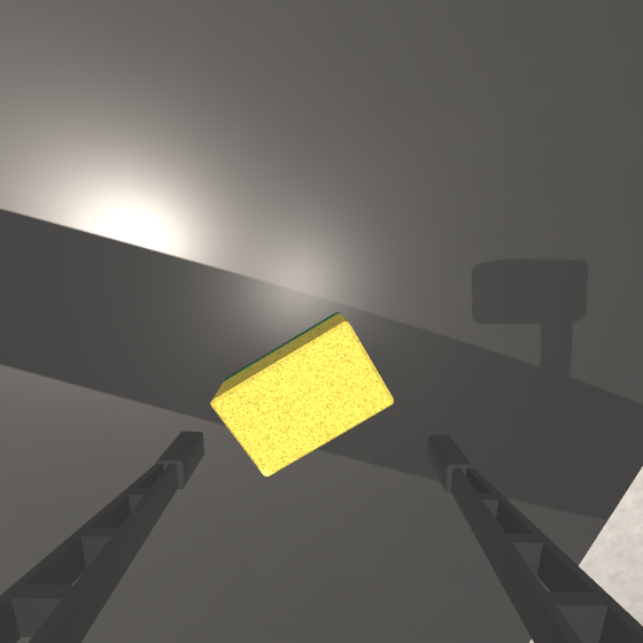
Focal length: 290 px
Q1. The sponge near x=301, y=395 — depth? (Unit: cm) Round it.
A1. 16 cm

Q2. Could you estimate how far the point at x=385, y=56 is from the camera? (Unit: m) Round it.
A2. 0.17 m

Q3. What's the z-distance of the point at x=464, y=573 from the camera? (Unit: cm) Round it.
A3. 24 cm

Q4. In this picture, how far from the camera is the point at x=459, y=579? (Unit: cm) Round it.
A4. 25 cm

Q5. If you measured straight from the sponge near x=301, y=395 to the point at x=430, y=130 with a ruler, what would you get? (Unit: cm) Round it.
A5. 17 cm

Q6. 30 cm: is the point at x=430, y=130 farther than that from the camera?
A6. no

